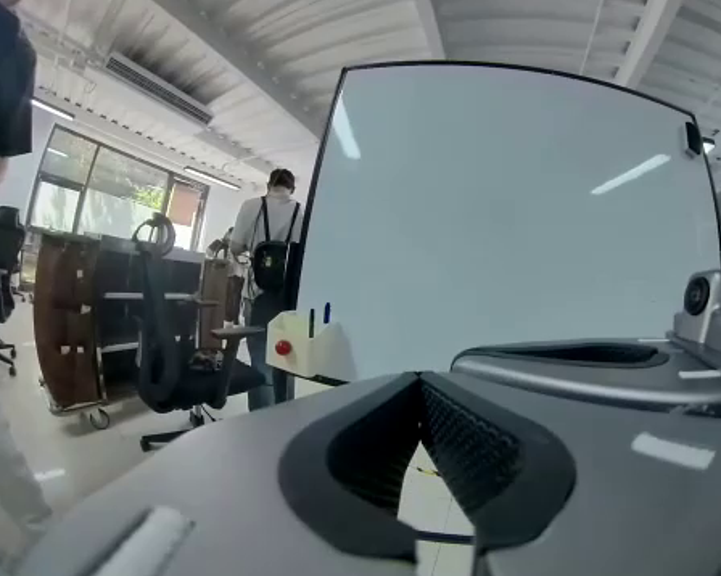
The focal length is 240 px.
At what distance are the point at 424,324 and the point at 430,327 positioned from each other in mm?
15

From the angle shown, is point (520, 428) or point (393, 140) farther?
point (393, 140)

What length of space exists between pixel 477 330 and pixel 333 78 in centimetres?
261.8

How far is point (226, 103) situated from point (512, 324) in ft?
12.02

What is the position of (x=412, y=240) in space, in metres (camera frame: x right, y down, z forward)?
(0.112, -0.103, 0.509)

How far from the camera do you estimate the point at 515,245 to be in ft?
1.41

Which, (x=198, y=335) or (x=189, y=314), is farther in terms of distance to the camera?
(x=198, y=335)

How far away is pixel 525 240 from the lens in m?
0.42

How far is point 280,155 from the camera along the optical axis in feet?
11.89

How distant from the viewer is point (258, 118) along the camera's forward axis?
2731 millimetres

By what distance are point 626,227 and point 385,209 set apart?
1.876 ft

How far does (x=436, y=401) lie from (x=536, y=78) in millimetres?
799

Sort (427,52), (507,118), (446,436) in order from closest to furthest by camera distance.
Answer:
(446,436), (507,118), (427,52)

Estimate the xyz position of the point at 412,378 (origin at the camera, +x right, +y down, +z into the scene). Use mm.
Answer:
(22, 41, 105)

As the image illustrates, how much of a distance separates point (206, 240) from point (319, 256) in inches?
195.00

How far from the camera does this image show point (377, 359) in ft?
1.75

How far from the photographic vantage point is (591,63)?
2.815 ft

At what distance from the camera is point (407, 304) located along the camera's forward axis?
1.674 ft

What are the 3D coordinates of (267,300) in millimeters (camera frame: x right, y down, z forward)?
(-504, 69, 1330)

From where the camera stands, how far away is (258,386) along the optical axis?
1.21 meters

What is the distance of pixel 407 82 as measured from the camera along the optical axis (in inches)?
20.52

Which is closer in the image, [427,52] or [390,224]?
[390,224]

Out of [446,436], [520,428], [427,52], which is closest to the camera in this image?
[520,428]
